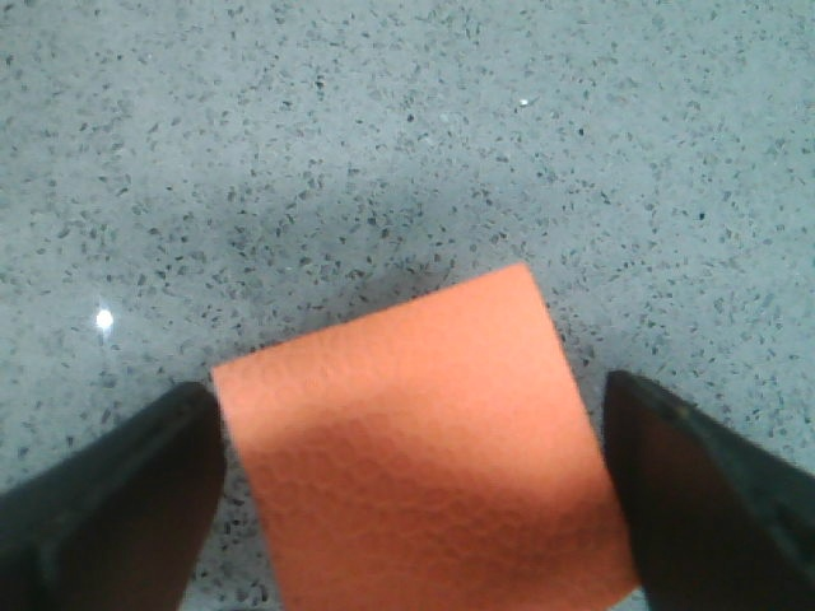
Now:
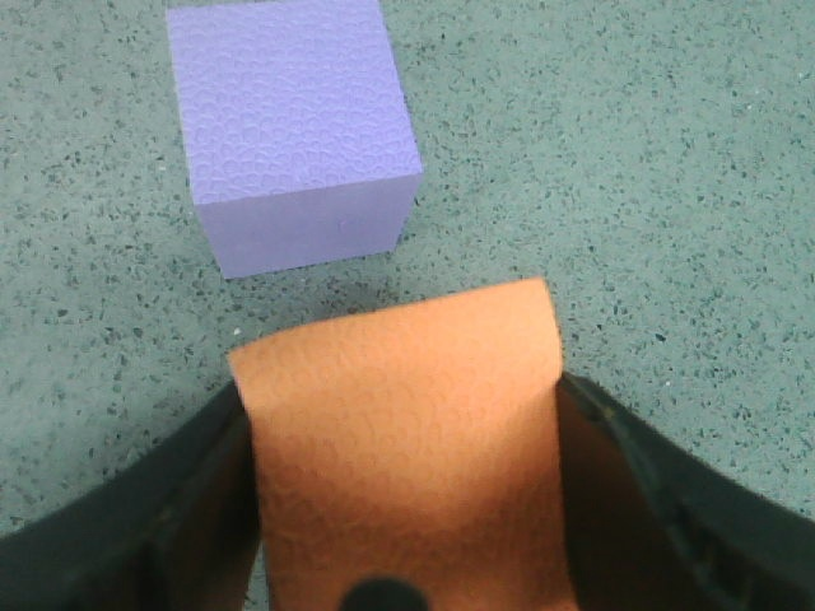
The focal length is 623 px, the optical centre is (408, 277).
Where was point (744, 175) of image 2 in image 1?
[385, 233]
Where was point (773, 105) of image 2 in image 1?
[465, 138]
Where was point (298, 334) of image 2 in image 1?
moved
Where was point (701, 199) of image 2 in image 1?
[305, 262]
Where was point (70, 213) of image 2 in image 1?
out of view
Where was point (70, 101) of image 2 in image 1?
out of view
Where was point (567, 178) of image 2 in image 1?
[103, 212]
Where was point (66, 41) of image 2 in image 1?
out of view
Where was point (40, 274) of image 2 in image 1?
out of view
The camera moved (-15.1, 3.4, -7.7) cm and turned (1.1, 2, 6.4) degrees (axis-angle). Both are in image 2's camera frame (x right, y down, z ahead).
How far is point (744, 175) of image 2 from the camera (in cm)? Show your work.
Match in image 1: (385, 233)
Lens distortion: small
Corrected for the turn = (385, 233) rotated by (-1.1, -2, -6.4) degrees = (359, 249)
Disparity in x = 359 - 744 = -385 px
Pixels from centre = 359 - 408 = -49 px
Depth = (focal length * move right - pixels from centre * move ahead) / disparity = (623 * (-15.1) - (-49) * (-7.7)) / (-385) = (-9407.3 - 377.3) / (-385) = -9784.6 / (-385) = 25.4 cm
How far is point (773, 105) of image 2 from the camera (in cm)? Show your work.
Match in image 1: (465, 138)
Lens distortion: small
Corrected for the turn = (465, 138) rotated by (-1.1, -2, -6.4) degrees = (428, 147)
Disparity in x = 428 - 773 = -345 px
Pixels from centre = 428 - 408 = 20 px
Depth = (focal length * move right - pixels from centre * move ahead) / disparity = (623 * (-15.1) - 20 * (-7.7)) / (-345) = (-9407.3 - (-154)) / (-345) = -9253.3 / (-345) = 26.8 cm
